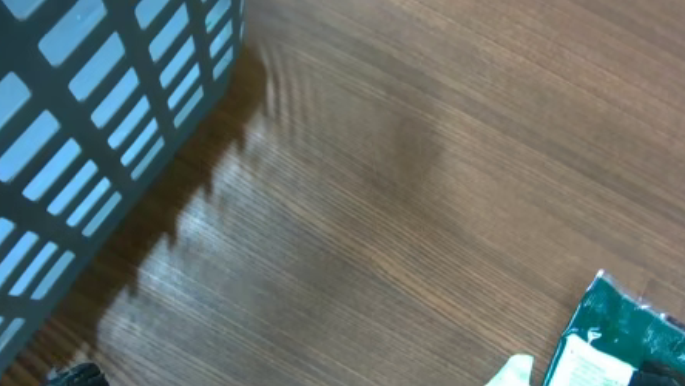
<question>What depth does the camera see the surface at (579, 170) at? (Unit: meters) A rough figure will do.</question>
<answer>0.35 m</answer>
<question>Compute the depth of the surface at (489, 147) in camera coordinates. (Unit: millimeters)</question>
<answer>349 mm</answer>
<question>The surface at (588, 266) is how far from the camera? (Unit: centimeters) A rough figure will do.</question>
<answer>32 cm</answer>
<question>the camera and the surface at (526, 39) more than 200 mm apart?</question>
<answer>Yes</answer>
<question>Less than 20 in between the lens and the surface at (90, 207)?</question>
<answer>Yes</answer>
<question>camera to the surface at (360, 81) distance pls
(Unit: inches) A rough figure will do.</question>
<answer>14 in</answer>
